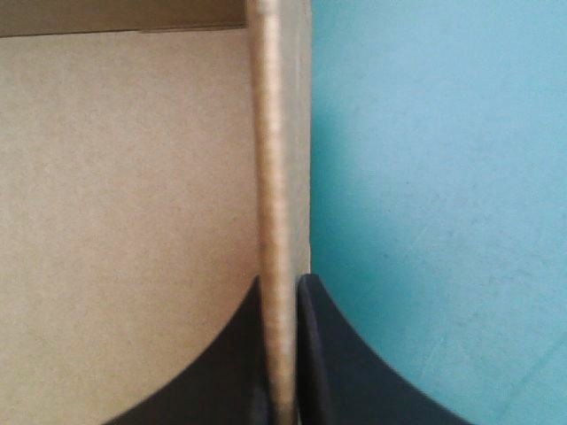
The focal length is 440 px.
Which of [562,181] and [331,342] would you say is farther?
[562,181]

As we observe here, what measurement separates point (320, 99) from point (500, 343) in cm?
15.5

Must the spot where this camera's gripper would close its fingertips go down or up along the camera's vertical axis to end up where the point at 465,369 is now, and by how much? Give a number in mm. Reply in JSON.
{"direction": "down", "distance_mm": 58}

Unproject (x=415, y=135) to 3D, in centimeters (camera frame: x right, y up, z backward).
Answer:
(7.0, 2.9, -23.1)

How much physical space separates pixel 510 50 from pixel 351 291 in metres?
0.148

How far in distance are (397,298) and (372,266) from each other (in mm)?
20

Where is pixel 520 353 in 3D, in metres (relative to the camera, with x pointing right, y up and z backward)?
(0.118, -0.080, -0.219)

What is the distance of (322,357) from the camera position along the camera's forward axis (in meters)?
0.079

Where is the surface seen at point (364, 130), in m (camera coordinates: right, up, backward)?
(0.044, 0.033, -0.236)

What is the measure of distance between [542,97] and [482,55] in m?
0.036

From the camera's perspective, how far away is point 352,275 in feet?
0.766

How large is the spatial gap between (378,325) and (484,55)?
150mm

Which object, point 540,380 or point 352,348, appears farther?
point 540,380

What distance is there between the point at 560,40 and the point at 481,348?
15.9 centimetres

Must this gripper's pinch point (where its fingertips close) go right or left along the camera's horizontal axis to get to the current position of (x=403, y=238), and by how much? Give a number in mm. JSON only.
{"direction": "right", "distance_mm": 62}

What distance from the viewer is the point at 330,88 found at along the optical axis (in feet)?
0.788

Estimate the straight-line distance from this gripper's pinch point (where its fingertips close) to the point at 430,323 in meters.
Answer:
0.133

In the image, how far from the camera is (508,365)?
0.219m

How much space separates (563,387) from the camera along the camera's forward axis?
0.705 ft

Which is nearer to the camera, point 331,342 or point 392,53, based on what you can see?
point 331,342

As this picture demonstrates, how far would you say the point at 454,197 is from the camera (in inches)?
8.91

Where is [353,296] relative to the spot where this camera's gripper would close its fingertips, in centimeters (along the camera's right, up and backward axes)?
(3.7, -2.3, -11.1)

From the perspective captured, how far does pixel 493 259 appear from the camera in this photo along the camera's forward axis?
0.222 m

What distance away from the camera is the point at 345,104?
0.238 metres

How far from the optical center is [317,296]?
4.11 inches
